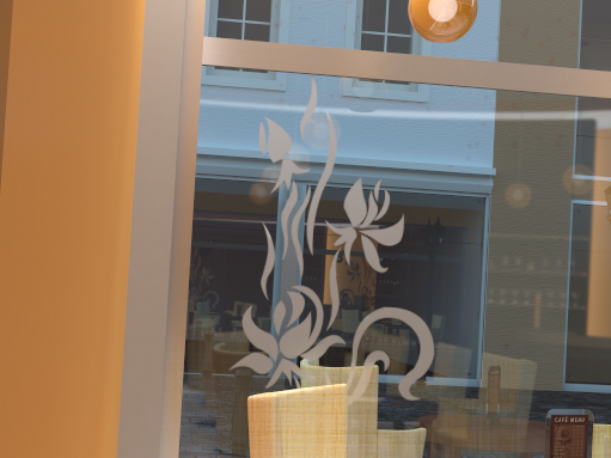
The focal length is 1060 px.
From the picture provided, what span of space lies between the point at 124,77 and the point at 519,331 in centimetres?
269

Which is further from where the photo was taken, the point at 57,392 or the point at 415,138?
the point at 415,138

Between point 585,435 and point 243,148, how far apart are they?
7.88 feet

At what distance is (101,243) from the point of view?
3057 mm

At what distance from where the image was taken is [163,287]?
17.1 ft

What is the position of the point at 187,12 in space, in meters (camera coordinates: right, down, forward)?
(-0.60, -1.09, 5.39)

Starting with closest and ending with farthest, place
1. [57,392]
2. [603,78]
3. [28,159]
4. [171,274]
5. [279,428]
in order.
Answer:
1. [28,159]
2. [57,392]
3. [279,428]
4. [171,274]
5. [603,78]

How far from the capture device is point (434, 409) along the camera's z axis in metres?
5.45

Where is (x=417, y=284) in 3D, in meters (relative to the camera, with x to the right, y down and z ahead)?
(0.58, 0.29, 5.48)

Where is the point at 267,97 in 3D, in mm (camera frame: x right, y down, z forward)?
(-195, -671, 5432)

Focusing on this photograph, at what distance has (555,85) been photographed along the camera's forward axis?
563 cm

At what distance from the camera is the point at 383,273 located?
546 centimetres

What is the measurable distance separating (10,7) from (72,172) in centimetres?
87

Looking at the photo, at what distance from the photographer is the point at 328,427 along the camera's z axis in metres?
4.19

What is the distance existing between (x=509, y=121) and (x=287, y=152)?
1.19 meters

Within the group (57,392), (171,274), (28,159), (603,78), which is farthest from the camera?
(603,78)

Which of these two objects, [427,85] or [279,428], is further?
[427,85]

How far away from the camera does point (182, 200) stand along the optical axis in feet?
17.5

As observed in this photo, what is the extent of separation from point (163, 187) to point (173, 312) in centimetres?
63

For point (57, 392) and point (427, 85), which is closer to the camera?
point (57, 392)

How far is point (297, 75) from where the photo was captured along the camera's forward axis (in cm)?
546

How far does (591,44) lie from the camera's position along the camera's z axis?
5671 millimetres

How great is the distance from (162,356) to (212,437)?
0.49 metres
